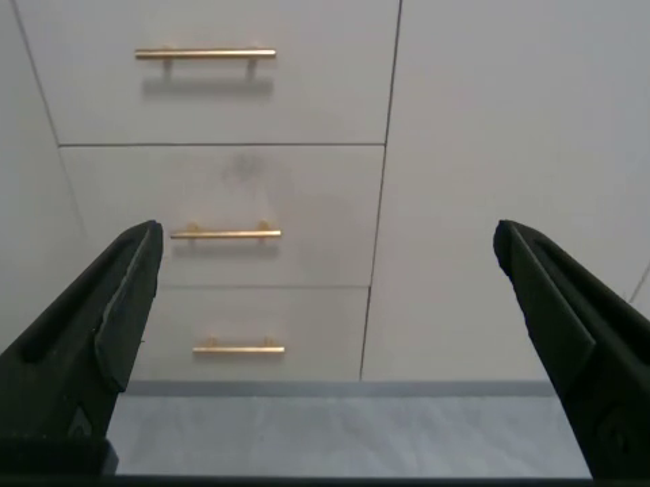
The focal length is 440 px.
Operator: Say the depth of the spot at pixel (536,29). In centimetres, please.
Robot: 51.8
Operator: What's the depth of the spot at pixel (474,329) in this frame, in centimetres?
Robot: 79.9
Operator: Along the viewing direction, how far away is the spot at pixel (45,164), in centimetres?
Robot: 55.7
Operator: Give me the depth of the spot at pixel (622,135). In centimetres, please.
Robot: 60.1
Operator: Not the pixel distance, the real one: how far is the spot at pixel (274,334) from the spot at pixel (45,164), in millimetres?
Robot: 439
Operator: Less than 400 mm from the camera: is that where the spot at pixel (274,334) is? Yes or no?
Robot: no
